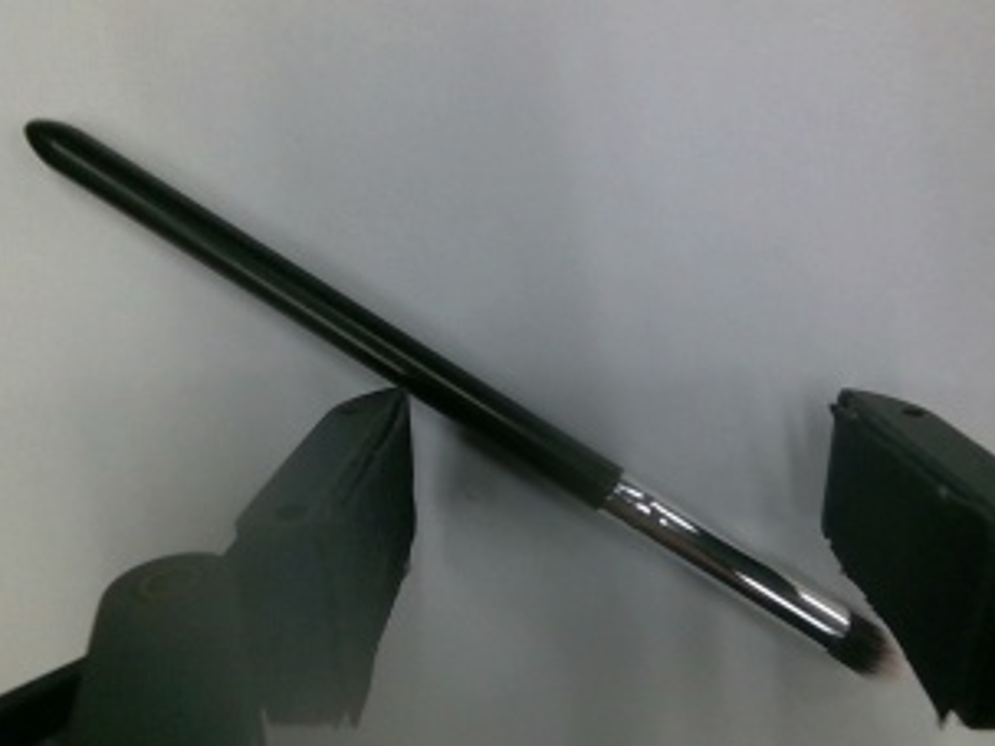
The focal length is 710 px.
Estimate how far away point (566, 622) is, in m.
0.12
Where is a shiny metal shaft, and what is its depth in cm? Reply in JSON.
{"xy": [786, 599], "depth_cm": 10.9}
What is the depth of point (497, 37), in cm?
10.4
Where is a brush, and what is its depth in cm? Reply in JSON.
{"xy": [596, 481], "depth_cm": 10.7}
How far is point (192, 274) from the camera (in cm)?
11.1
